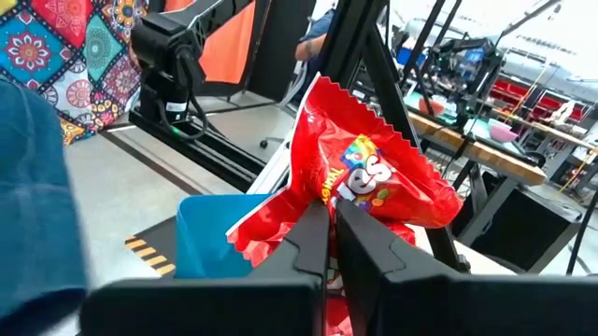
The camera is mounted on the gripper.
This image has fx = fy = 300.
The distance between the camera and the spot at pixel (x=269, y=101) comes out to 145 inches.
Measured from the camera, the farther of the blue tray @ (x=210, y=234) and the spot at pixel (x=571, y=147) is the spot at pixel (x=571, y=147).
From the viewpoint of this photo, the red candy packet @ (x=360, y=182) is 4 inches away.
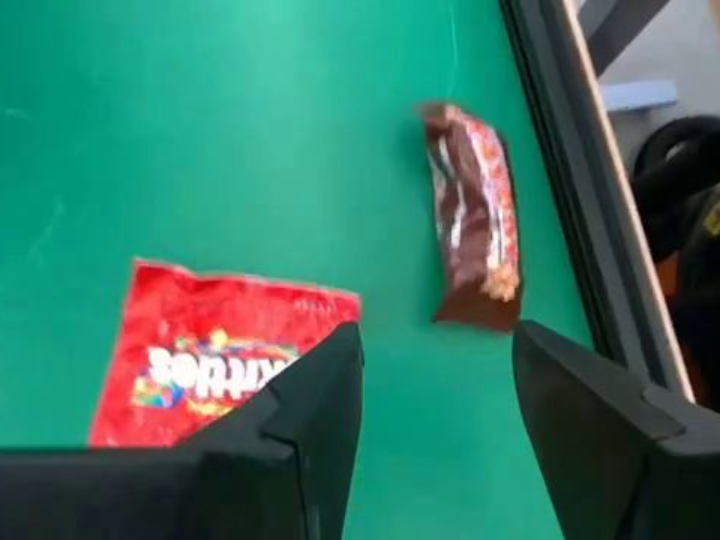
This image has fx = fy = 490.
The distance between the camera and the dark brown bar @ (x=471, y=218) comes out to 7 inches.
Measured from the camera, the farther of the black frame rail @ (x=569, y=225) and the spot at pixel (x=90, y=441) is the black frame rail @ (x=569, y=225).
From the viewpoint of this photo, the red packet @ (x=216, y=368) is 7 inches away.
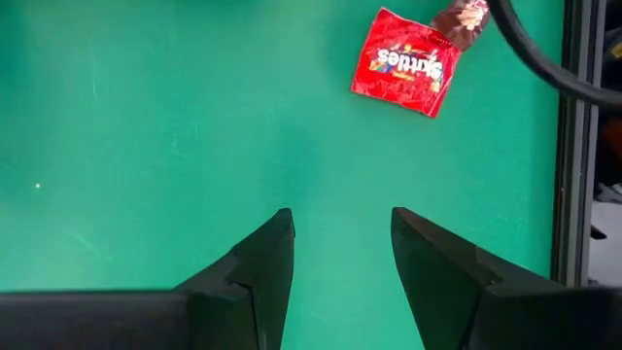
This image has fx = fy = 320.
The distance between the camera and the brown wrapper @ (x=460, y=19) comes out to 10 inches.
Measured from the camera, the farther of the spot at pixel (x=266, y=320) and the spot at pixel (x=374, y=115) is the spot at pixel (x=374, y=115).
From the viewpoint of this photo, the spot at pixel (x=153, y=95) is 11 inches away.
